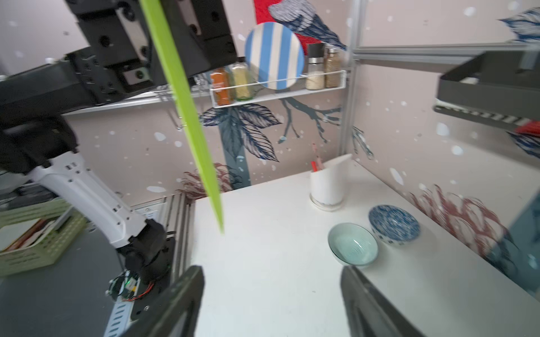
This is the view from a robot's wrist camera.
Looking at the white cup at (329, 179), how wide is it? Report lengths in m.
around 0.111 metres
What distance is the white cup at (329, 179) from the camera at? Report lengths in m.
around 0.559 metres
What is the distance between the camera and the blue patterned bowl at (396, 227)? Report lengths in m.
around 0.534 metres
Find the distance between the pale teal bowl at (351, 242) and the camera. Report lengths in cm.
around 49.0 centimetres
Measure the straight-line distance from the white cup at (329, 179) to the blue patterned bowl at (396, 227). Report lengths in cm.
around 22.3 centimetres
